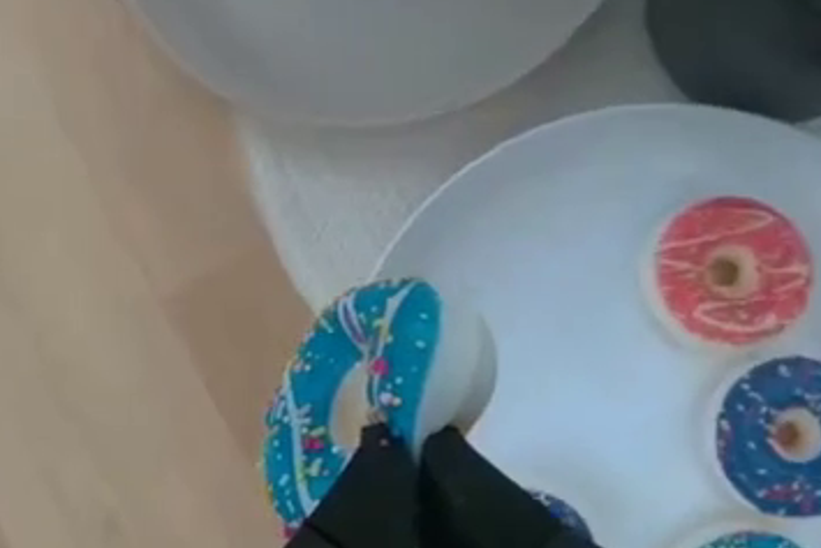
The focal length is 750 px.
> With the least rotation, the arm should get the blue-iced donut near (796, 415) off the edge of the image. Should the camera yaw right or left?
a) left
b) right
a
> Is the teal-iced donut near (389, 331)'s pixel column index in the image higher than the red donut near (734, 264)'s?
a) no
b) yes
a
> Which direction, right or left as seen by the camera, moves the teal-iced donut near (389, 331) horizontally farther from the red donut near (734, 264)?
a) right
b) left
b
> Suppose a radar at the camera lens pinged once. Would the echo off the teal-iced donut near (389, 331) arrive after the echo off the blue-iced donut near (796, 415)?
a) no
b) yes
a
